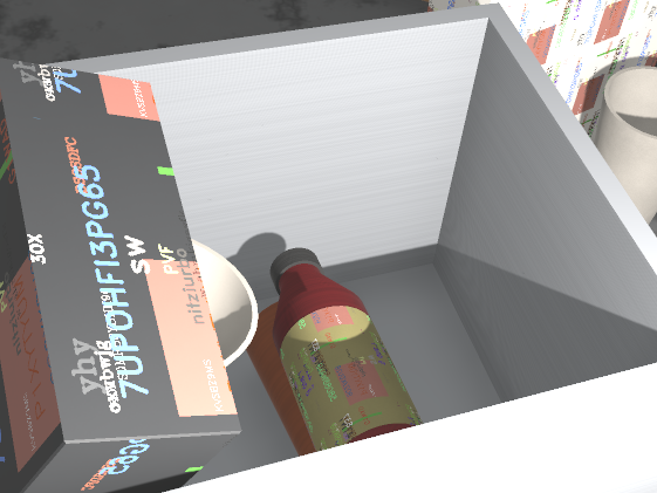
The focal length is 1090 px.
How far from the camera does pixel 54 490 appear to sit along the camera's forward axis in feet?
1.291

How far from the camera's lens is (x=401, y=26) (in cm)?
59.5

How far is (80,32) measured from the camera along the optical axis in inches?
35.85

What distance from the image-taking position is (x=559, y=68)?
75.2 centimetres

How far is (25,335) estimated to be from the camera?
39.3cm

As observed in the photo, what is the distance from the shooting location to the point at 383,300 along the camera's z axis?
0.746 metres

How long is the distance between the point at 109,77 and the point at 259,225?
22.8 centimetres

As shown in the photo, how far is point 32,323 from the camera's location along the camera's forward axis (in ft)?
1.273

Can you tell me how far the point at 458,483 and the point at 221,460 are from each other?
23.6cm

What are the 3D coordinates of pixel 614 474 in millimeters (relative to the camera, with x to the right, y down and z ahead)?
(135, 108, 507)

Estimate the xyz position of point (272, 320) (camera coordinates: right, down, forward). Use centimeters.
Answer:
(-3.3, 4.4, 65.0)

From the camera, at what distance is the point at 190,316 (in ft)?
1.365

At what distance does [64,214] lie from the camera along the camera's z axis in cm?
41.2

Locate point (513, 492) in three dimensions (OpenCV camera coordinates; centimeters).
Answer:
(8.3, 11.0, 48.2)
